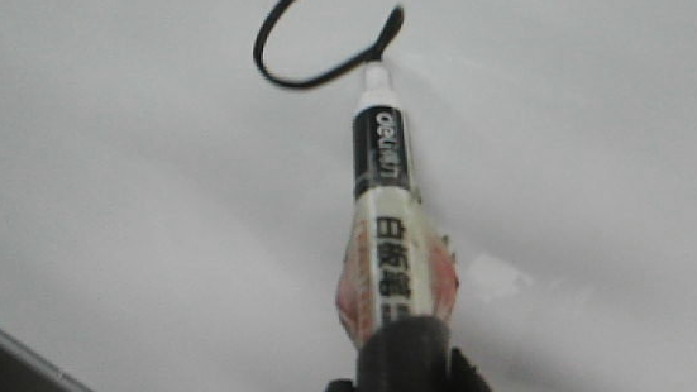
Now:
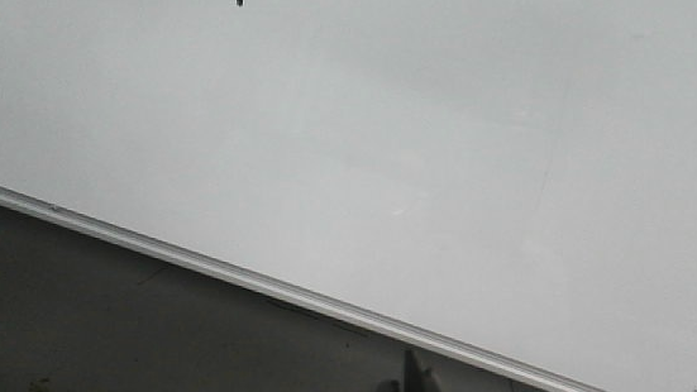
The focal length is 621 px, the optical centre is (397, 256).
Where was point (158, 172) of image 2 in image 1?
[179, 387]
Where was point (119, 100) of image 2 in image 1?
[137, 300]
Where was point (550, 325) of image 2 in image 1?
out of view
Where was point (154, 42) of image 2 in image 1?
[188, 257]
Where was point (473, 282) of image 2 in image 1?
out of view
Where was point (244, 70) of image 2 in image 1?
[308, 331]
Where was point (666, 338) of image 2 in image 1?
out of view
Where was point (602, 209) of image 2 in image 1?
out of view
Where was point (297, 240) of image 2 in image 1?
out of view
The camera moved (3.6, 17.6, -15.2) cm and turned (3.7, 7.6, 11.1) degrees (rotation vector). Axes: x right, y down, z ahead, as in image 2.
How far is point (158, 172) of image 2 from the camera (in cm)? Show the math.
In image 1: (179, 387)
Lens distortion: small
With the camera's turn undone = (179, 387) rotated by (-3.7, -7.6, -11.1) degrees = (113, 489)
Parallax in y = 489 − 172 = 317 px
Pixels from centre = 489 − 256 = 233 px
Depth = (focal length × move down − pixels from centre × move ahead) ÷ parallax = (621 × 17.6 − 233 × (-15.2)) ÷ 317 = (10929.6 − (-3541.6)) ÷ 317 = 14471.2 ÷ 317 = 45.7 cm
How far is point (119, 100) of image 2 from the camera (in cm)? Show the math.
In image 1: (137, 300)
Lens distortion: small
With the camera's turn undone = (137, 300) rotated by (-3.7, -7.6, -11.1) degrees = (50, 406)
Parallax in y = 406 − 100 = 306 px
Pixels from centre = 406 − 256 = 150 px
Depth = (focal length × move down − pixels from centre × move ahead) ÷ parallax = (621 × 17.6 − 150 × (-15.2)) ÷ 306 = (10929.6 − (-2280)) ÷ 306 = 13209.6 ÷ 306 = 43.2 cm
